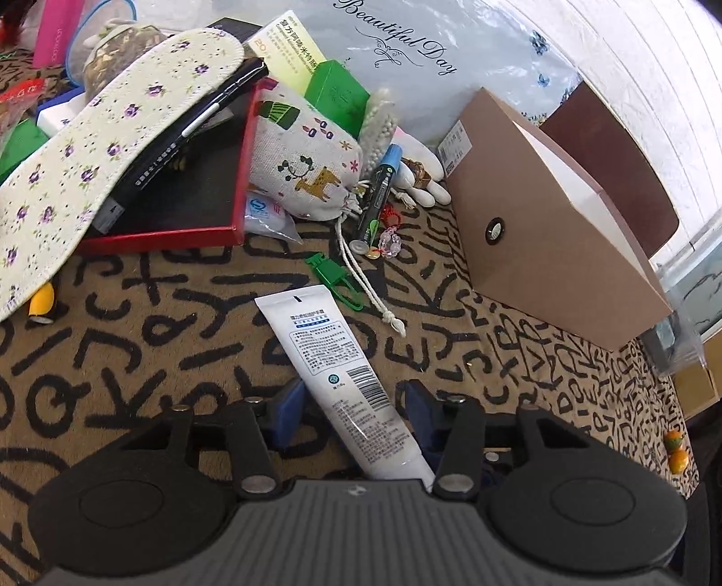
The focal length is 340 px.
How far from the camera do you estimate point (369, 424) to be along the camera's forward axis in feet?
0.47

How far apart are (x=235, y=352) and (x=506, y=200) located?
0.25 metres

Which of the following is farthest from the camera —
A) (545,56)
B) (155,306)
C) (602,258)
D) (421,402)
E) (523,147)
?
(545,56)

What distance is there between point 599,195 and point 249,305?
584 millimetres

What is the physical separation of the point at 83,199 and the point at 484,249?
0.976ft

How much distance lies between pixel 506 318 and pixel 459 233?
0.10m

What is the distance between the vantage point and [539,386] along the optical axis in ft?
0.82

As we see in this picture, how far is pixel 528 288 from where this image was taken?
0.28 meters

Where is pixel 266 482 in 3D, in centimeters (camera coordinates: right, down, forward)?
(-1.8, 3.7, 6.0)

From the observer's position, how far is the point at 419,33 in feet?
0.98

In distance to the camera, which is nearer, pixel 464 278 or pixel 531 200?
pixel 531 200

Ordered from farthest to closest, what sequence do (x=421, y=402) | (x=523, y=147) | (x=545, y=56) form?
(x=545, y=56) → (x=523, y=147) → (x=421, y=402)

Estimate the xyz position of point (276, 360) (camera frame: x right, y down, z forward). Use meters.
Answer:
(-0.040, 0.028, 0.166)

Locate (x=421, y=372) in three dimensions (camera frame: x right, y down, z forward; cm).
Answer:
(4.1, 4.1, 20.3)

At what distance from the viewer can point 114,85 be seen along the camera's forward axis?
0.391ft

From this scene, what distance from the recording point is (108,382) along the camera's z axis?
0.389 feet

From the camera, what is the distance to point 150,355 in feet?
0.45

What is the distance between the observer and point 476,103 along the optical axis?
350 millimetres

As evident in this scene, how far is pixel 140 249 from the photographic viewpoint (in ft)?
0.48

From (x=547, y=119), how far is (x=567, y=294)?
0.29m

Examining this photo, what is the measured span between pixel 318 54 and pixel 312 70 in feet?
0.07

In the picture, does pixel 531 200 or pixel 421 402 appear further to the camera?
pixel 531 200

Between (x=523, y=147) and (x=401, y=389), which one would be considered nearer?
(x=401, y=389)
